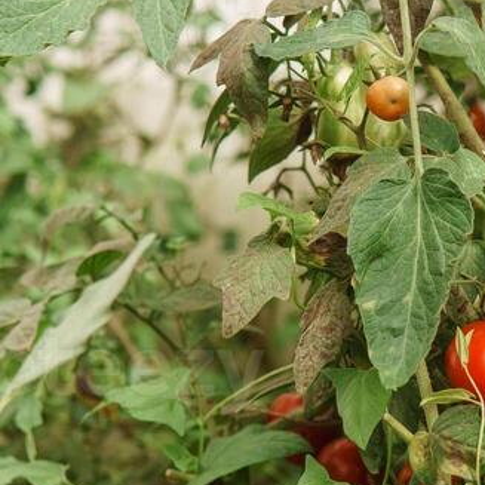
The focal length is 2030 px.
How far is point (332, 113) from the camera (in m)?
1.16
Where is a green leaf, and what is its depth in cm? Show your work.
Location: (407, 266)
Edges: (389, 387), (430, 168)
Size in pixels = √((430 - 389)² + (387 - 168)²) = 223 px
True size ≈ 11.5 cm
Distance = focal length · true size / size in pixels = 2030 · 11.5 / 223 = 104.7 cm
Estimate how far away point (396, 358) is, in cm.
104.1
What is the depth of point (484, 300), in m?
1.21
